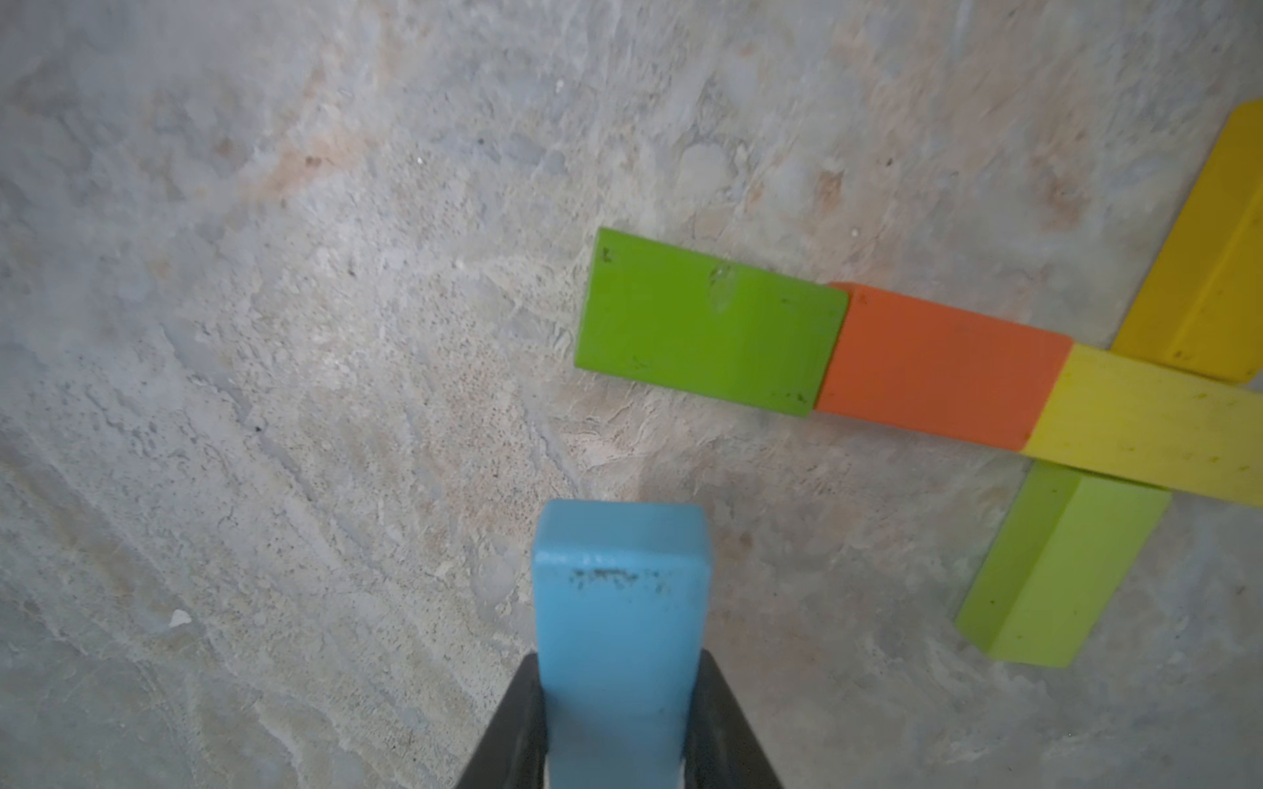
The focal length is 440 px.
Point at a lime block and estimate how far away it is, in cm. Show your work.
Location: (1058, 568)
Opposite edges: (1011, 662), (1104, 476)
Size in pixels = √((1104 - 1011)² + (662 - 476)²) = 208 px
True size ≈ 6.3 cm
Depth = focal length · true size / size in pixels = 440 · 6.3 / 208 = 13.3 cm
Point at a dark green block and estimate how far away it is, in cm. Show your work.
Location: (706, 321)
Opposite edges: (587, 296), (831, 357)
Size in pixels = √((831 - 587)² + (357 - 296)²) = 252 px
True size ≈ 6.2 cm
Depth = focal length · true size / size in pixels = 440 · 6.2 / 252 = 10.8 cm
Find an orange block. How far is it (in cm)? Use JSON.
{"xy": [944, 365], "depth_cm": 11.1}
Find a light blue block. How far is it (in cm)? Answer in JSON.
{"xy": [617, 615], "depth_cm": 7.4}
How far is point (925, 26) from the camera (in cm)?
10.6
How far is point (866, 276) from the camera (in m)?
0.122
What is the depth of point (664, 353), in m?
0.107
